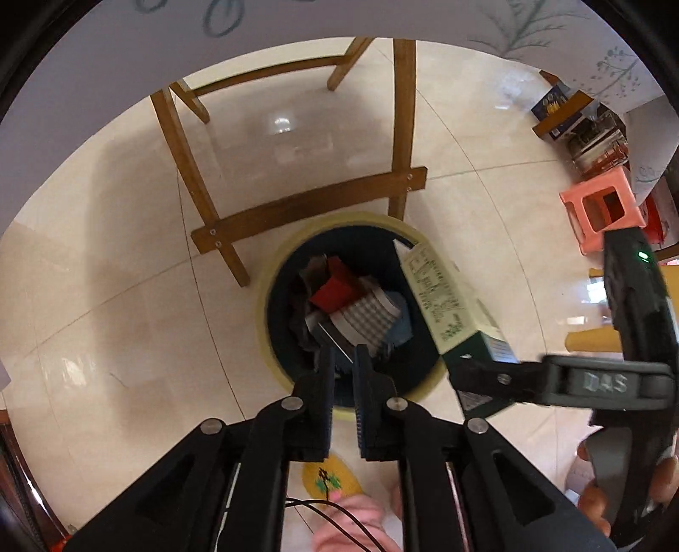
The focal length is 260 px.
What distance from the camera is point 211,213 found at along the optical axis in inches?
13.18

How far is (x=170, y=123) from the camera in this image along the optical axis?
0.718 feet

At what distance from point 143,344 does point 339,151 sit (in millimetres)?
659

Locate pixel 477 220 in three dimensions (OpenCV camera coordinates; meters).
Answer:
(0.351, -0.171, 0.584)

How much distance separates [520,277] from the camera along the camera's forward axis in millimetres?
571

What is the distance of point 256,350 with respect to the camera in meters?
0.489

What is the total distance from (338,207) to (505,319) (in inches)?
18.85

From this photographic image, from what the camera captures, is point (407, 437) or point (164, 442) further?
point (164, 442)

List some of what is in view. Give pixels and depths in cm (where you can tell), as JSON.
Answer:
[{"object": "red box", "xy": [333, 291]}, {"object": "checked packet", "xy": [367, 321], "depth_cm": 39.9}, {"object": "pink plastic stool", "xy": [603, 210]}, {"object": "crossbar", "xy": [310, 210], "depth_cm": 38.6}]

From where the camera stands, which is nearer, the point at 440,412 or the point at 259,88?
the point at 440,412

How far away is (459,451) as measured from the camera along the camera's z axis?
0.064 meters

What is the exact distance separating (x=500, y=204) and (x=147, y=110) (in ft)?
3.918

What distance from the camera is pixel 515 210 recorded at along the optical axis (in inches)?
23.94

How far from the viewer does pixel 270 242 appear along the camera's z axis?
0.527m

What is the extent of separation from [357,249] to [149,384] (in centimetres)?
54.0

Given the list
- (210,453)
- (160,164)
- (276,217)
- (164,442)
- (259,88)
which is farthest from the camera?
(259,88)

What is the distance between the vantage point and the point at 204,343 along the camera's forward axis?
1.581 feet

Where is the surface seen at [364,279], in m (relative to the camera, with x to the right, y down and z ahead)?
(0.042, -0.013, 0.434)
